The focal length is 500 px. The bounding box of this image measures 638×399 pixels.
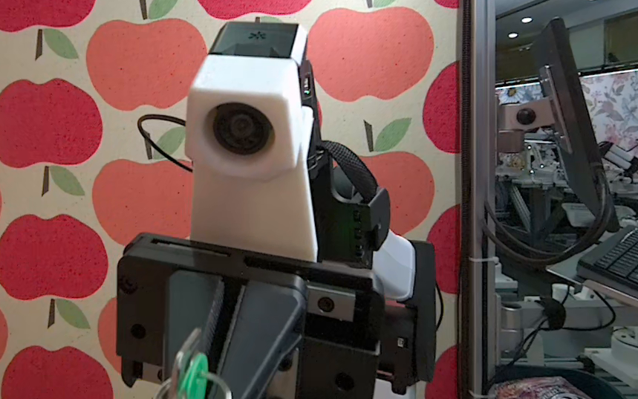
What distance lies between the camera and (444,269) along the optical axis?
2.853 feet

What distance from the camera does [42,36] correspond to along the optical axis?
0.687m

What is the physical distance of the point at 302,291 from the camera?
0.609 ft

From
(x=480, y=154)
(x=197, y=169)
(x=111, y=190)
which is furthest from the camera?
(x=480, y=154)

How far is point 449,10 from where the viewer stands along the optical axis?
0.824m

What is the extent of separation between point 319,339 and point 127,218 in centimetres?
62.6

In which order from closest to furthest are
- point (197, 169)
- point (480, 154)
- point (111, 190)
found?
point (197, 169) < point (111, 190) < point (480, 154)

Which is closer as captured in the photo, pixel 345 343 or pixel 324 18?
pixel 345 343

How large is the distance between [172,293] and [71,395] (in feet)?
2.425

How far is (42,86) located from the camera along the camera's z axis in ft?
2.284

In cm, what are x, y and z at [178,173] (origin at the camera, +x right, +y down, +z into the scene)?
(-22.1, -3.8, 75.8)

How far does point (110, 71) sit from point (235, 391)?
687 mm

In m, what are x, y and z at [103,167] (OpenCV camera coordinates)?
(-0.339, -0.046, 0.732)

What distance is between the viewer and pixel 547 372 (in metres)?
1.080

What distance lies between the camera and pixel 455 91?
84.0cm

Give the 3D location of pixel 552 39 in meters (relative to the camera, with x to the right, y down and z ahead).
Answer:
(0.256, -0.177, 0.671)

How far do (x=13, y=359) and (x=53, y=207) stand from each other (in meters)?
0.249

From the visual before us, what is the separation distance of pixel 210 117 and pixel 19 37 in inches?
27.95

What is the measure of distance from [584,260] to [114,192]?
638 millimetres

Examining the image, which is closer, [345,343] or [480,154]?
[345,343]

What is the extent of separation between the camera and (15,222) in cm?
71.2

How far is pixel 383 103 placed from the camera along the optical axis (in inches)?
32.21
